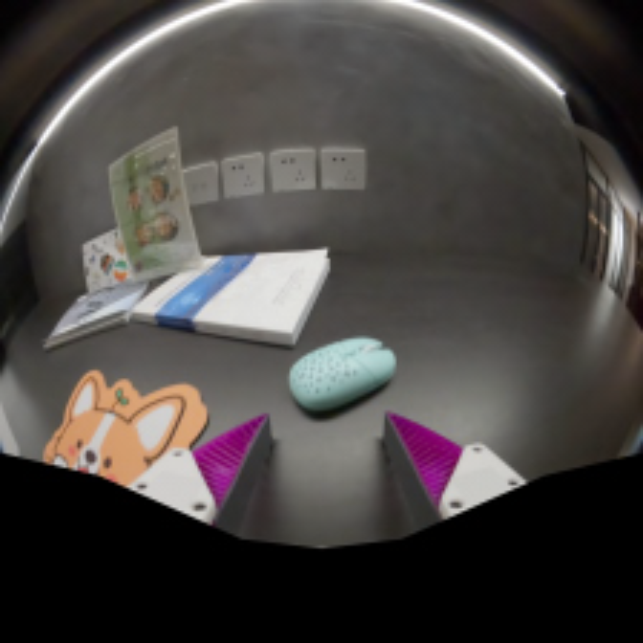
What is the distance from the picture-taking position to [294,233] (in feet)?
1.714

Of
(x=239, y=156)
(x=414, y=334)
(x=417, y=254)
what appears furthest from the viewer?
(x=417, y=254)

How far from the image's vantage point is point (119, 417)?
7.35 inches

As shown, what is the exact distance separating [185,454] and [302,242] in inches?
19.72

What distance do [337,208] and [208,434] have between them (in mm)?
473

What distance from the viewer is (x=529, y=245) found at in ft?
1.705

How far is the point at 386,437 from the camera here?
16.7cm

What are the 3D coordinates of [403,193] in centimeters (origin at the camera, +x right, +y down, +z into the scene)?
(17.5, -27.4, 47.2)

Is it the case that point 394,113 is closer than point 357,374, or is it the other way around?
point 357,374

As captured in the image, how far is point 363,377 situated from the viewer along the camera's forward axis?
218mm

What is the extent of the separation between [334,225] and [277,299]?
0.265 meters

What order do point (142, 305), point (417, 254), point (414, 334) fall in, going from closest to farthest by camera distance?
point (414, 334)
point (142, 305)
point (417, 254)

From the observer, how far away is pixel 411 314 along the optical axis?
345mm

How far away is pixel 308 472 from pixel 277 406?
7.4 cm

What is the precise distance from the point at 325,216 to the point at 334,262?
4.03 inches

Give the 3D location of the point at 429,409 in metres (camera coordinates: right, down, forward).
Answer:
(0.101, 0.083, 0.211)

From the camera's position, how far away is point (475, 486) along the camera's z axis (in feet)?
0.207

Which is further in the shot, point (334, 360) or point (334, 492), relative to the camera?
point (334, 360)

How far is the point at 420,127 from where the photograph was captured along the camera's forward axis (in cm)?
38.3

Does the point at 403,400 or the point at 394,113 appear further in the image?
the point at 394,113

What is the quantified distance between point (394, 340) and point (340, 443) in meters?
0.153

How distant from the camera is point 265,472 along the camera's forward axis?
0.167 m

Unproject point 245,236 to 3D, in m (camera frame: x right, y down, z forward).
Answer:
(-0.170, -0.187, 0.520)
